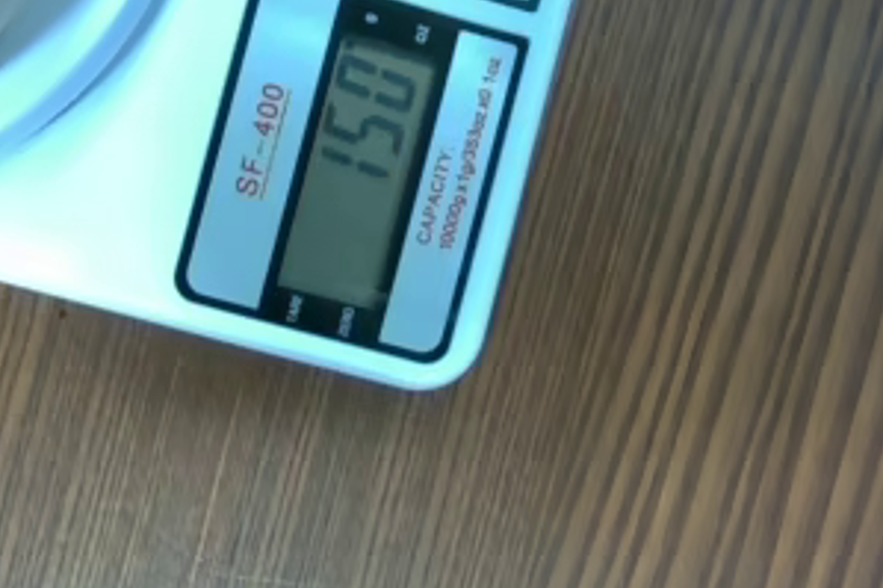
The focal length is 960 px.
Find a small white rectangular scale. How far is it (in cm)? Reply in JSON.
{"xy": [264, 196], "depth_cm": 18.7}
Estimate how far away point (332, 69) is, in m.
0.187
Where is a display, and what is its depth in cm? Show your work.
Position in the image: (370, 137)
Endpoints: (328, 296), (390, 47)
Size in pixels = √((390 − 328)² + (296 − 47)²) = 257 px
True size ≈ 5.0 cm
Depth = focal length × true size ÷ size in pixels = 960 × 5.0 ÷ 257 = 18.7 cm
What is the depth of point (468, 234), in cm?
19.0
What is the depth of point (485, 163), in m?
0.190
